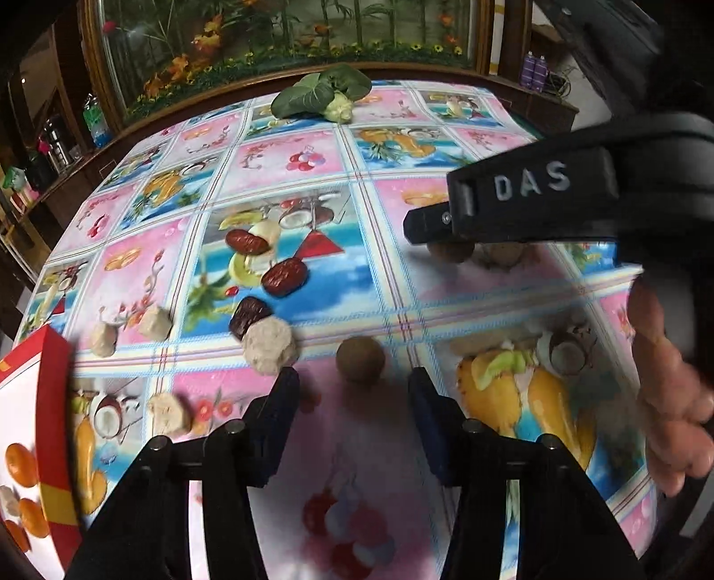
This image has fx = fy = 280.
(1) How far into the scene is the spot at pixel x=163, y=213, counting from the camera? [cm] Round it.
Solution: 22 cm
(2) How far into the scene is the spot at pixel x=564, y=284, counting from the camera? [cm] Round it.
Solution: 16 cm
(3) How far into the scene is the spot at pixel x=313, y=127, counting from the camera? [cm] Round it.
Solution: 32 cm
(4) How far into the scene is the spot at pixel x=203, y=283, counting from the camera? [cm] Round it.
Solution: 17 cm
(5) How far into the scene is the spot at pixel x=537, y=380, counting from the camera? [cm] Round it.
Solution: 12 cm
